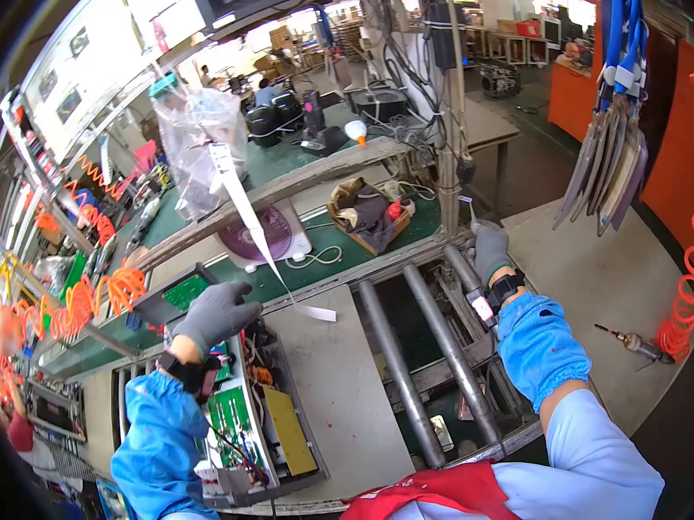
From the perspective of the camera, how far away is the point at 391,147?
55.8cm

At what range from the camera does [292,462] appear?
0.431 meters

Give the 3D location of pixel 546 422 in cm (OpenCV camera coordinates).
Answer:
(24.0, 20.7, 21.3)

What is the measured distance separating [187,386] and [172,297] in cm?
35.9

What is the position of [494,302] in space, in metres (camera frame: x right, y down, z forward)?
(0.234, 0.069, 0.375)

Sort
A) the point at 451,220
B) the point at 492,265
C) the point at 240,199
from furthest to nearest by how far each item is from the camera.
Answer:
the point at 451,220 → the point at 240,199 → the point at 492,265

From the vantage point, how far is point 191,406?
227 mm

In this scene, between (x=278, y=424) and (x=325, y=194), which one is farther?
(x=325, y=194)

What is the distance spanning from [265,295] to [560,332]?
843 mm

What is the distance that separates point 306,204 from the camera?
1.220 metres

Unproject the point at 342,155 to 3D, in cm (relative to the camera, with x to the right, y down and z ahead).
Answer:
(-1.2, -22.7, 54.7)

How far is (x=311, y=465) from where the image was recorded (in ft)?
1.618

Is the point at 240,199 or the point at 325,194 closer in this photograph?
the point at 240,199

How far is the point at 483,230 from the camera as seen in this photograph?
42.3 cm

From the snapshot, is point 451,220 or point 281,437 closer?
point 281,437

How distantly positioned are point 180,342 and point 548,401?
44.9cm

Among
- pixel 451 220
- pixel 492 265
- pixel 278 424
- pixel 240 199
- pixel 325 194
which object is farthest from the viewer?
pixel 325 194

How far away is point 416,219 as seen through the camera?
0.906 m

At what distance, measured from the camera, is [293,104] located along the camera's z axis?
617 mm

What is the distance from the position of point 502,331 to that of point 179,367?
1.418 feet

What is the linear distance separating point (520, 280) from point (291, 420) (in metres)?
0.588

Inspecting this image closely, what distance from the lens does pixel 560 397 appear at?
0.208m

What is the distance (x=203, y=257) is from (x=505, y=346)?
1.210 meters
